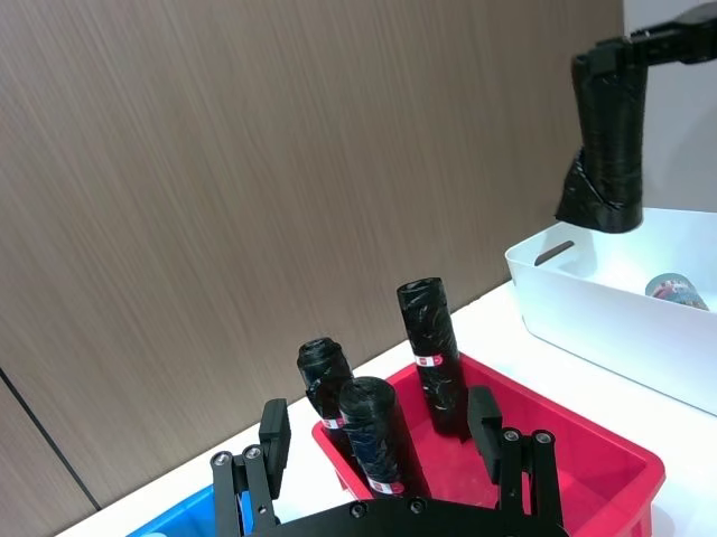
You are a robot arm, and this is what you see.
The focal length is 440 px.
viewer distance to the surface at (322, 299) (millimetres): 595
closer one (the surface at (169, 145), the surface at (416, 30)): surface at (169, 145)
the surface at (258, 137) vs the surface at (398, 213) farther: surface at (398, 213)
nearest pick (the surface at (459, 156), the surface at (211, 184)): surface at (211, 184)
distance from the surface at (258, 137) to the surface at (459, 156) (millimetres): 297
